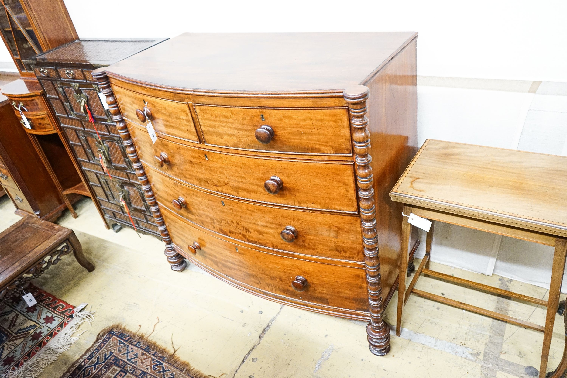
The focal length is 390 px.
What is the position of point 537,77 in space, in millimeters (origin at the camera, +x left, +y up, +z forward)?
(-994, 437, 1529)

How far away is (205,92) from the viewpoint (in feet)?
4.63

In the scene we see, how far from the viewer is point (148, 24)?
2.38 meters

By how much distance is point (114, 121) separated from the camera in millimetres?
2148

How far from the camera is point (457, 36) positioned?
1616mm

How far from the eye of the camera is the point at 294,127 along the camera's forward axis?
132 cm

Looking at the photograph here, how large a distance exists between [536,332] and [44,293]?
9.12ft

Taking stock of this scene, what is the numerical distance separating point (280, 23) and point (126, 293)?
5.90 ft

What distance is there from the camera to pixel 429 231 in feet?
6.65

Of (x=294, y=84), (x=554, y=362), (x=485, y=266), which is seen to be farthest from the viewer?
(x=485, y=266)

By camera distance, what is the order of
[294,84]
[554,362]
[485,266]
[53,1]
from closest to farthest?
[294,84], [554,362], [485,266], [53,1]

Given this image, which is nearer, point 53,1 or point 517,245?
point 517,245

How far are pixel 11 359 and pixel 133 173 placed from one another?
3.90 feet

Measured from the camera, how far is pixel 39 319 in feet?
7.64

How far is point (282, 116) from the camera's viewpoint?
1.32 m

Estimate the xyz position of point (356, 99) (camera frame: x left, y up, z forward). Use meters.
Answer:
(-0.21, 0.26, 1.15)

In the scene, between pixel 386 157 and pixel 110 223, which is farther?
pixel 110 223

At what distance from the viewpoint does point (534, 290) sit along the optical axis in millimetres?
1924

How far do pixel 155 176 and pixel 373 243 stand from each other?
1.23 metres

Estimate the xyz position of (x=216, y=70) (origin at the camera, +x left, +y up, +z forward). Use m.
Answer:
(0.27, 0.48, 1.58)

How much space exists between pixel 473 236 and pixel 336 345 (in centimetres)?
88

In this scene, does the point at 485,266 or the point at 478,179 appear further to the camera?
the point at 485,266

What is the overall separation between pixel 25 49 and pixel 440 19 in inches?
107
